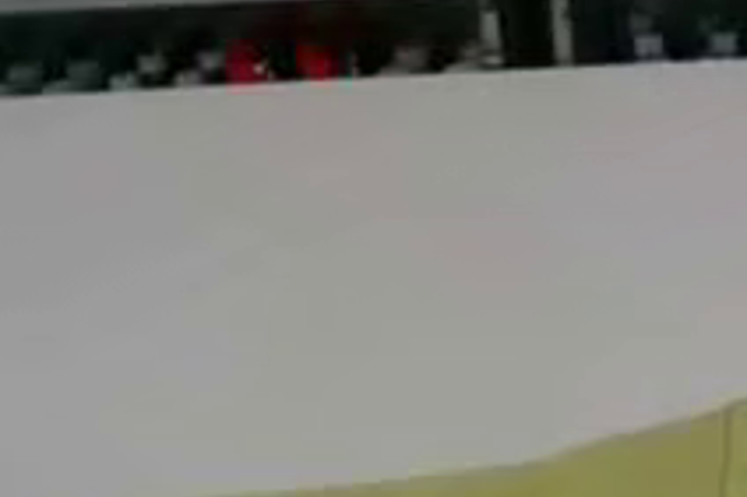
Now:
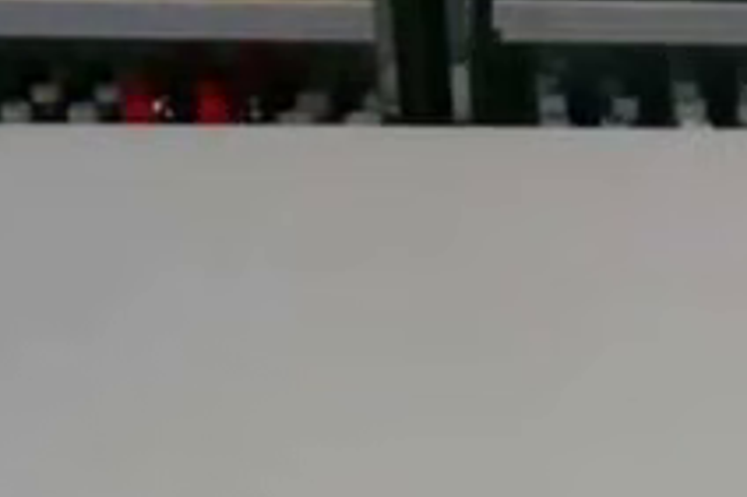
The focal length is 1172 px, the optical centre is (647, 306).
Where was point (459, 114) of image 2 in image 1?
[560, 60]
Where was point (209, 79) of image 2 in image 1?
[309, 39]
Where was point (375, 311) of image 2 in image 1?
[526, 257]
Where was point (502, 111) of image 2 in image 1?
[596, 53]
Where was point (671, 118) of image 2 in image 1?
out of view
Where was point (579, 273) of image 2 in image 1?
[725, 208]
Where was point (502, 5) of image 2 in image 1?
out of view
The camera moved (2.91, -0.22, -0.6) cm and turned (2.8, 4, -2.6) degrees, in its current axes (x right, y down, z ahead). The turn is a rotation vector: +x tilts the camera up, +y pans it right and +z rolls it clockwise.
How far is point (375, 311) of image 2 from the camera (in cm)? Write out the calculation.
In image 1: (526, 257)
Lens distortion: small
Corrected for the turn = (526, 257) rotated by (-2.8, -4, 2.6) degrees = (444, 307)
Shift in x = 444 - 375 = 69 px
Pixels from centre = 444 - 647 = -203 px
Depth = (focal length * move right - pixels from centre * move ahead) / shift = (1172 * 2.91 - (-203) * (-0.6)) / 69 = (3410.52 - 121.8) / 69 = 3288.72 / 69 = 47.7 cm
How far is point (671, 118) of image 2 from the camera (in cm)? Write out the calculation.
In image 1: out of view, so can't triangulate
Depth ~ 124.5 cm
